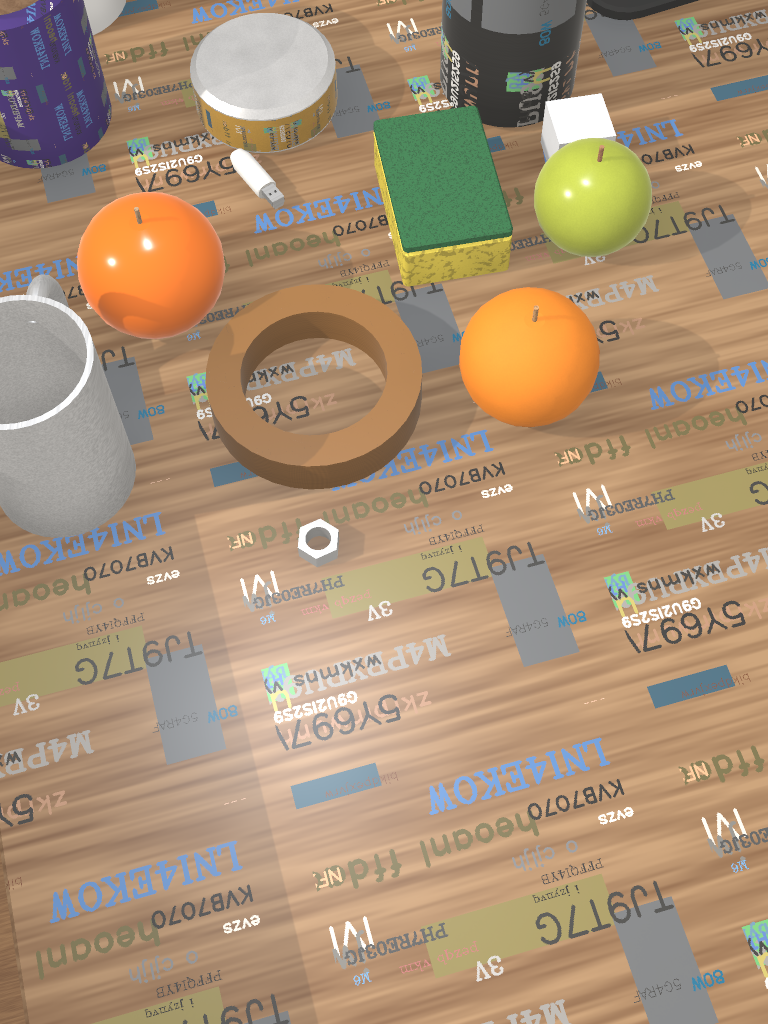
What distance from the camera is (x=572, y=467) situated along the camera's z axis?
0.687 m

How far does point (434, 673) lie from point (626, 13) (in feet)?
1.473

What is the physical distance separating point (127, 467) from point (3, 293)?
5.86 inches

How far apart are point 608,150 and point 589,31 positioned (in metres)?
0.162

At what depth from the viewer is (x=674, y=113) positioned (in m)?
0.798

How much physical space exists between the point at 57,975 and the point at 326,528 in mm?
238

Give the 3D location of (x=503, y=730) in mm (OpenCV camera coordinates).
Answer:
(56, 102, 623)

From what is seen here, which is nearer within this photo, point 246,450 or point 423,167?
point 246,450

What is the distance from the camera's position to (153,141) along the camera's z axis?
794 mm

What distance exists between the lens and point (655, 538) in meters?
0.668

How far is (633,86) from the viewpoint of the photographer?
809mm

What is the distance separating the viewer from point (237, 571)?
663 millimetres

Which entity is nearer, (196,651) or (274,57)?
(196,651)

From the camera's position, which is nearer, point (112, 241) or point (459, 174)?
point (112, 241)

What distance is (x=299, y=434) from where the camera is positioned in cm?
67.1

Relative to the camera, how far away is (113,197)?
2.541 ft

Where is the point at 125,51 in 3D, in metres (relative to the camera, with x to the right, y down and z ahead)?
(-0.161, -0.286, 0.828)
